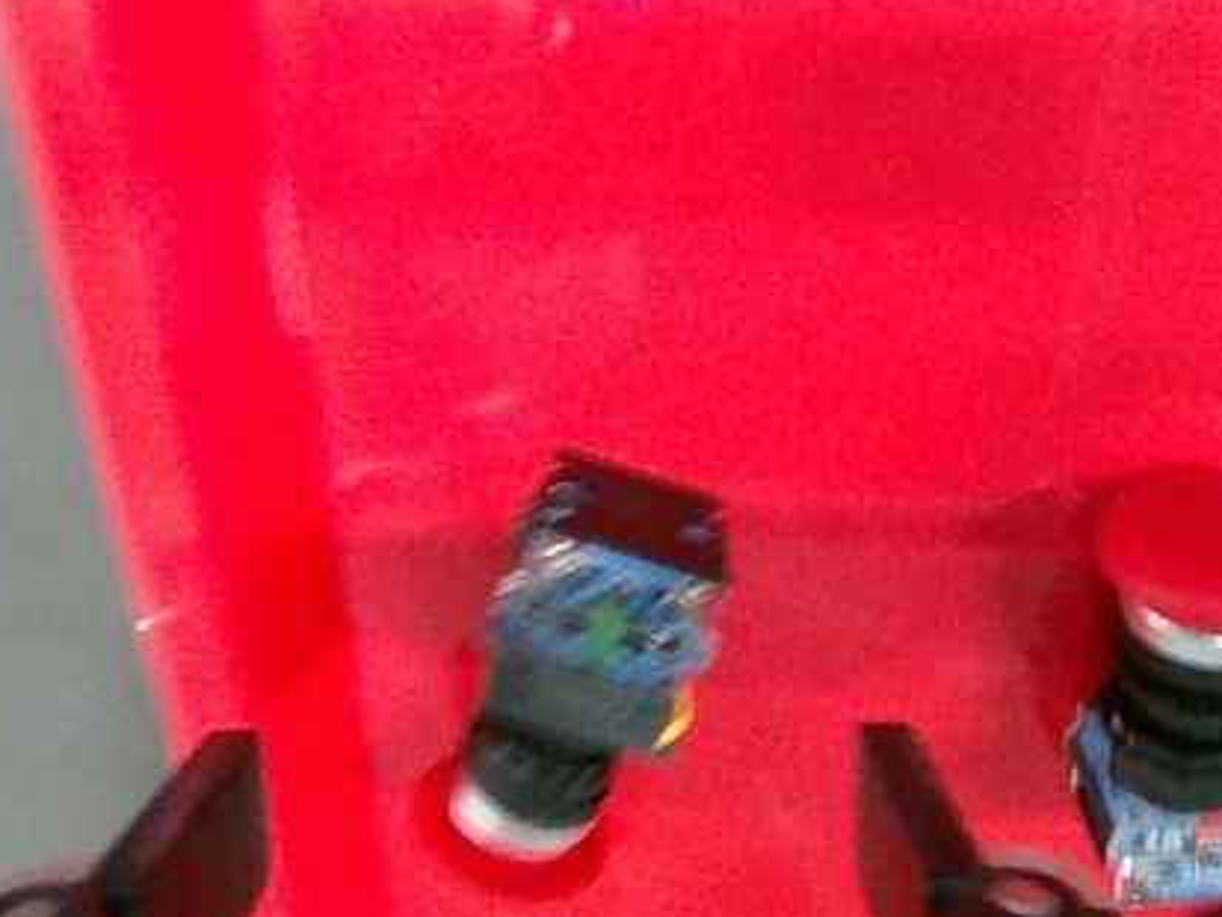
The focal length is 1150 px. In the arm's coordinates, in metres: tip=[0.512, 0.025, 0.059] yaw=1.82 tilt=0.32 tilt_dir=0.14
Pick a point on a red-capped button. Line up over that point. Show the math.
Red-capped button: at (1214, 551)
Where the gripper would land: (582, 662)
Offset right in the image ~ 0.108 m
Offset up in the image ~ 0.015 m
Image right, in the arm's axes = (cos(yaw), sin(yaw)) = (cos(1.82), sin(1.82)) = (-0.247, 0.969)
Image up, in the arm's axes = (-sin(yaw), cos(yaw)) = (-0.969, -0.247)
Move = offset right * image right + offset up * image up = 0.108 * (-0.247, 0.969) + 0.015 * (-0.969, -0.247) = (-0.041, 0.101) m
Goal = tip + move = (0.512, 0.025) + (-0.041, 0.101) = (0.471, 0.126) m
Distance to move = sqrt((-0.041)**2 + 0.101**2) = 0.109 m
Already lined up (within 0.02 m)? 0.109 >= 0.02, so no
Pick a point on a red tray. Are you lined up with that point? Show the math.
Red tray: at (895, 102)
Where the gripper would land: (582, 662)
Offset right in the image ~ 0.051 m
Offset up in the image ~ 0.089 m
Image right, in the arm's axes = (cos(yaw), sin(yaw)) = (cos(1.82), sin(1.82)) = (-0.247, 0.969)
Image up, in the arm's axes = (-sin(yaw), cos(yaw)) = (-0.969, -0.247)
Move = offset right * image right + offset up * image up = 0.051 * (-0.247, 0.969) + 0.089 * (-0.969, -0.247) = (-0.099, 0.027) m
Goal = tip + move = (0.512, 0.025) + (-0.099, 0.027) = (0.413, 0.052) m
Distance to move = sqrt((-0.099)**2 + 0.027**2) = 0.103 m
Lined up (within 0.02 m)? 0.103 >= 0.02, so no
